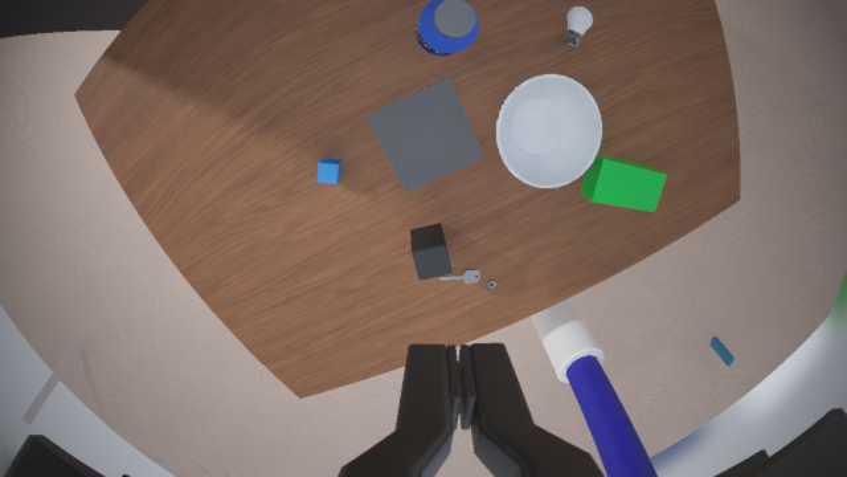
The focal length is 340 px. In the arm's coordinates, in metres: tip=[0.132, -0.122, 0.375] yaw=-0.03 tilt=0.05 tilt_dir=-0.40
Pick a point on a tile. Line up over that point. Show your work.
Tile: at (426, 134)
Where the gripper would land: (415, 139)
Offset right in the image ≈ 0.012 m
Offset up in the image ≈ 0.005 m
Image right, in the arm's axes = (cos(yaw), sin(yaw)) = (cos(-0.03), sin(-0.03)) = (1.000, -0.030)
Image up, in the arm's axes = (-sin(yaw), cos(yaw)) = (0.030, 1.000)
Move = offset right × image right + offset up × image up = 0.012 × (1.000, -0.030) + 0.005 × (0.030, 1.000) = (0.012, 0.005) m
Goal = tip + move = (0.132, -0.122) + (0.012, 0.005) = (0.144, -0.117) m
Length of the move = √(0.012² + 0.005²) = 0.013 m
Lined up already (within 0.02 m)? 0.013 < 0.02, so yes
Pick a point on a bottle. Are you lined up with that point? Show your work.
Bottle: at (449, 25)
Where the gripper would land: (415, 139)
Offset right in the image ≈ 0.019 m
Offset up in the image ≈ 0.106 m
Image right, in the arm's axes = (cos(yaw), sin(yaw)) = (cos(-0.03), sin(-0.03)) = (1.000, -0.030)
Image up, in the arm's axes = (-sin(yaw), cos(yaw)) = (0.030, 1.000)
Move = offset right × image right + offset up × image up = 0.019 × (1.000, -0.030) + 0.106 × (0.030, 1.000) = (0.022, 0.105) m
Goal = tip + move = (0.132, -0.122) + (0.022, 0.105) = (0.154, -0.017) m
Length of the move = √(0.022² + 0.105²) = 0.107 m
Lined up (within 0.02 m)? 0.107 ≥ 0.02, so no
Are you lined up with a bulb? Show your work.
Bulb: at (577, 25)
Where the gripper would land: (415, 139)
Offset right in the image ≈ 0.163 m
Offset up in the image ≈ 0.136 m
Image right, in the arm's axes = (cos(yaw), sin(yaw)) = (cos(-0.03), sin(-0.03)) = (1.000, -0.030)
Image up, in the arm's axes = (-sin(yaw), cos(yaw)) = (0.030, 1.000)
Move = offset right × image right + offset up × image up = 0.163 × (1.000, -0.030) + 0.136 × (0.030, 1.000) = (0.167, 0.131) m
Goal = tip + move = (0.132, -0.122) + (0.167, 0.131) = (0.299, 0.009) m
Length of the move = √(0.167² + 0.131²) = 0.212 m
Lined up (within 0.02 m)? 0.212 ≥ 0.02, so no
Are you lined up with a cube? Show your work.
Cube: at (330, 170)
Where the gripper would land: (415, 139)
Offset right in the image ≈ -0.088 m
Offset up in the image ≈ -0.028 m
Image right, in the arm's axes = (cos(yaw), sin(yaw)) = (cos(-0.03), sin(-0.03)) = (1.000, -0.030)
Image up, in the arm's axes = (-sin(yaw), cos(yaw)) = (0.030, 1.000)
Move = offset right × image right + offset up × image up = -0.088 × (1.000, -0.030) + (-0.028) × (0.030, 1.000) = (-0.089, -0.025) m
Goal = tip + move = (0.132, -0.122) + (-0.089, -0.025) = (0.043, -0.147) m
Length of the move = √((-0.089)² + (-0.025)²) = 0.092 m
Lined up (within 0.02 m)? 0.092 ≥ 0.02, so no
